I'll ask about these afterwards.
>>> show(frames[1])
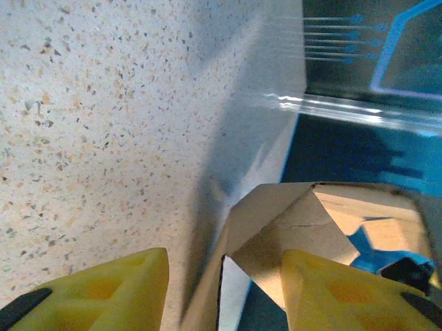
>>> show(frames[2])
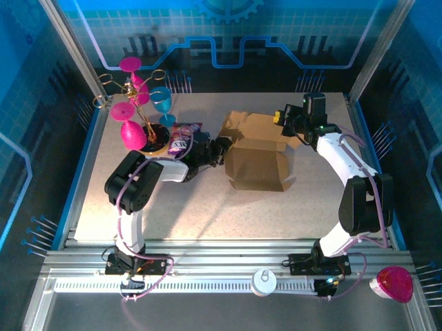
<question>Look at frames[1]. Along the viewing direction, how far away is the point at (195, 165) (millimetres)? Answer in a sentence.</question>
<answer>The distance between the camera and the point at (195, 165) comes out to 224 millimetres.</answer>
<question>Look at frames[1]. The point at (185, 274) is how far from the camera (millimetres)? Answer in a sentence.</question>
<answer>From the lens, the point at (185, 274) is about 262 millimetres away.</answer>
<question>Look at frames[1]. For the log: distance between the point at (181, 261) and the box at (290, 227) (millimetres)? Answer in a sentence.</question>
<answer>The point at (181, 261) and the box at (290, 227) sit about 150 millimetres from each other.</answer>
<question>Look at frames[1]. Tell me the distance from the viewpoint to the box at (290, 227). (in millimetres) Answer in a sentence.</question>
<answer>The estimated depth of the box at (290, 227) from the camera is 125 millimetres.</answer>
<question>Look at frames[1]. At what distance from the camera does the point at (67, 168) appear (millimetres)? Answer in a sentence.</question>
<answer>From the lens, the point at (67, 168) is about 115 millimetres away.</answer>
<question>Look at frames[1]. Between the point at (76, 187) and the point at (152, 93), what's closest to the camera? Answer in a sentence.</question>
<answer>Of the point at (76, 187) and the point at (152, 93), the one in front from the camera's view is the point at (76, 187).</answer>
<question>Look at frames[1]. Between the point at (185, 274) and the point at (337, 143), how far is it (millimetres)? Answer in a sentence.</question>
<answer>The real-world distance between the point at (337, 143) and the point at (185, 274) is approximately 559 millimetres.</answer>
